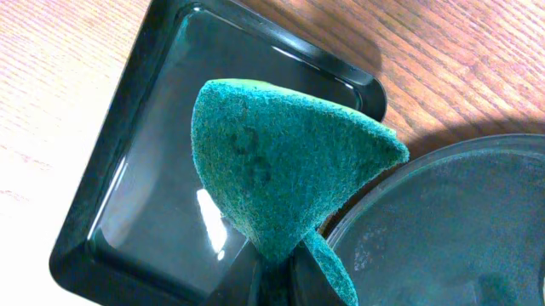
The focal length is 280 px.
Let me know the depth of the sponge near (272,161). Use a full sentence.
Along the camera's viewing axis, the sponge near (272,161) is 3.0 inches out.
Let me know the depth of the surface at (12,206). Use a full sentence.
Along the camera's viewing axis, the surface at (12,206) is 10.3 inches out.
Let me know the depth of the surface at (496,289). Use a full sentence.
Along the camera's viewing axis, the surface at (496,289) is 10.7 inches out.
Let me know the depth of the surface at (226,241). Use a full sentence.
Along the camera's viewing axis, the surface at (226,241) is 10.4 inches out.
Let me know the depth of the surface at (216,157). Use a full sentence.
Along the camera's viewing axis, the surface at (216,157) is 3.2 inches out.
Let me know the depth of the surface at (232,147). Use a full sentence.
Along the camera's viewing axis, the surface at (232,147) is 3.1 inches out.
